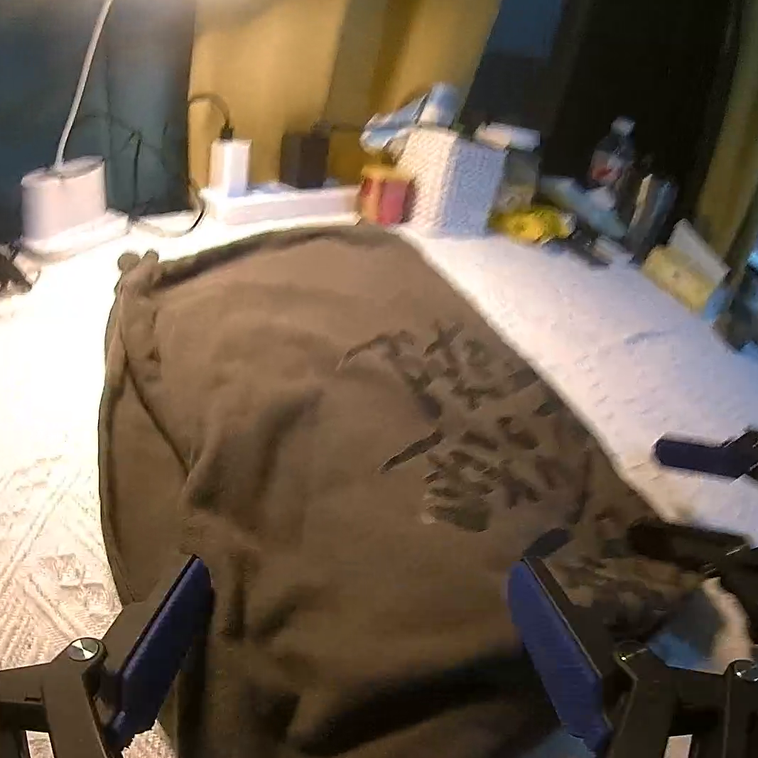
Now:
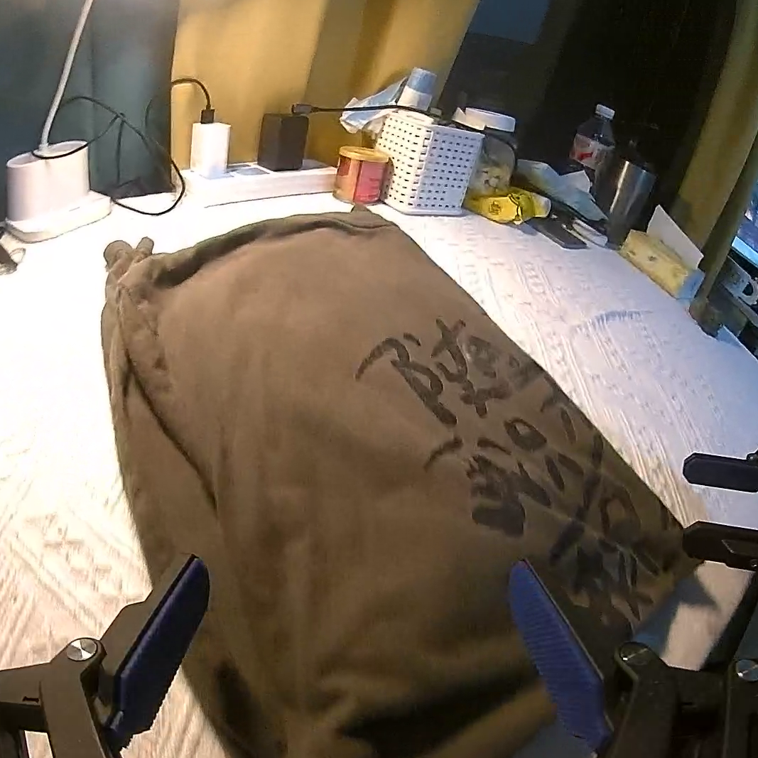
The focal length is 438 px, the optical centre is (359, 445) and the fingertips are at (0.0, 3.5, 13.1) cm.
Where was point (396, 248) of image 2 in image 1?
[401, 257]
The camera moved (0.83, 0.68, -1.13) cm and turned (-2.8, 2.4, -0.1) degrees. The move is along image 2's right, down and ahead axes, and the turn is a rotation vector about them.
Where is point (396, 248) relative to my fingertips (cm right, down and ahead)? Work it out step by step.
Same point in image 1: (401, 257)
Lens distortion: too large to triangulate
Depth ≈ 30.5 cm
Right of the camera ≈ 2.8 cm
Down from the camera ≈ -14.8 cm
From the fingertips = (right, down, depth) - fingertips = (2.8, -14.8, 30.5) - (0.0, 3.5, 13.1) = (2.8, -18.3, 17.4) cm
Between the fingers? no
